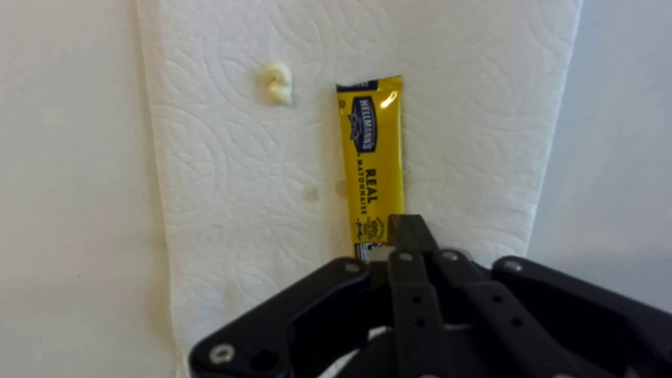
**Question:** Looking at the small cream blob, how wide is it?
**Answer:** Close to 0.012 m.

**Question:** What's the actual width across the thin yellow mayonnaise packet?
**Answer:** About 0.027 m across.

**Question:** Work out how far the thin yellow mayonnaise packet is from the camera's viewpoint.
**Answer:** 0.177 m or so.

**Question:** Please estimate the real-world length of the thin yellow mayonnaise packet, taking its longest visible dimension.
**Answer:** Probably 0.078 m.

**Question:** Let me know the length of the small cream blob.
**Answer:** That's around 0.018 m.

